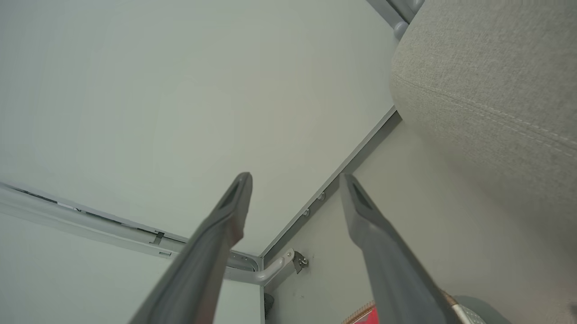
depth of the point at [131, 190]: 70.1 cm
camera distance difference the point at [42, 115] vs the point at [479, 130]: 33.6 cm
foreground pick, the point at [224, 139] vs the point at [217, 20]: The point at [217, 20]
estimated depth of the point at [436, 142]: 31.1 cm
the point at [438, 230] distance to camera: 48.7 cm
